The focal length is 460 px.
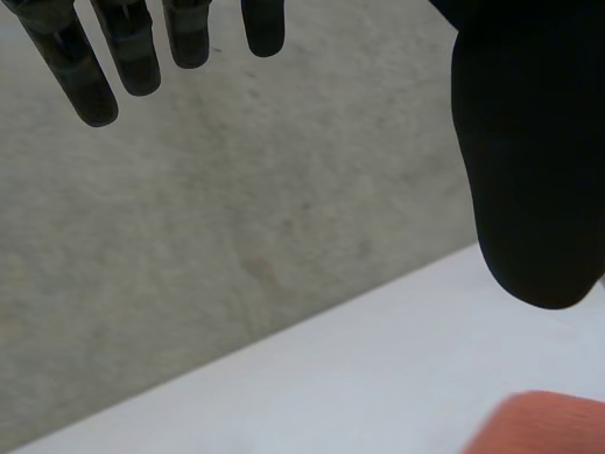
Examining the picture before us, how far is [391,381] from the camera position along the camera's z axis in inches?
17.64

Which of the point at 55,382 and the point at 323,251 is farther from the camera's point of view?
the point at 323,251

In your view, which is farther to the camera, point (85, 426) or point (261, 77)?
point (261, 77)

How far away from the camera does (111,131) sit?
60.2cm

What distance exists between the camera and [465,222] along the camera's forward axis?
83.5 cm

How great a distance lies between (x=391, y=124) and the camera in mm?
772

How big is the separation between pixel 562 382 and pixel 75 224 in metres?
0.56

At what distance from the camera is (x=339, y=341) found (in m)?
0.58

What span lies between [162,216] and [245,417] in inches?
11.82

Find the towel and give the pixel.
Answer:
[557, 447]

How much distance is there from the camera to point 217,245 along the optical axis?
0.66 meters

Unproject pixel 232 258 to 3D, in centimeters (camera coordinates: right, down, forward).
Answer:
(-10.3, 4.6, 66.9)

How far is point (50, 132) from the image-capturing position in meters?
0.57

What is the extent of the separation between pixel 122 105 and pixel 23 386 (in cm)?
38.9

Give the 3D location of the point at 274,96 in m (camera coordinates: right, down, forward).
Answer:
(-0.043, -0.198, 0.692)

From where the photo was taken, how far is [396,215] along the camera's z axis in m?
0.78

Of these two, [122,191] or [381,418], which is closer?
[381,418]

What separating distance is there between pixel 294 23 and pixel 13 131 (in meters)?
0.43
